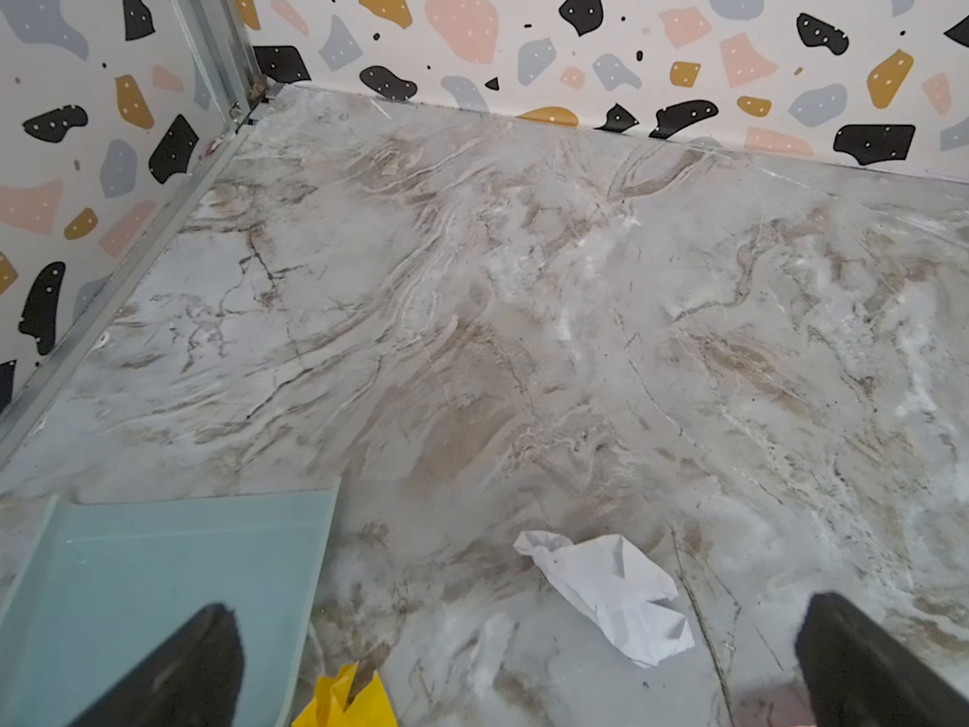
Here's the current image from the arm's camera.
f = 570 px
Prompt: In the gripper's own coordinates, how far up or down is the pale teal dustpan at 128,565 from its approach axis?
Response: 12.1 centimeters down

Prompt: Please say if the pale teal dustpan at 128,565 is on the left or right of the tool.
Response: Left

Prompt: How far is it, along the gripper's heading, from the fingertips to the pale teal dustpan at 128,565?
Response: Approx. 12.2 centimeters

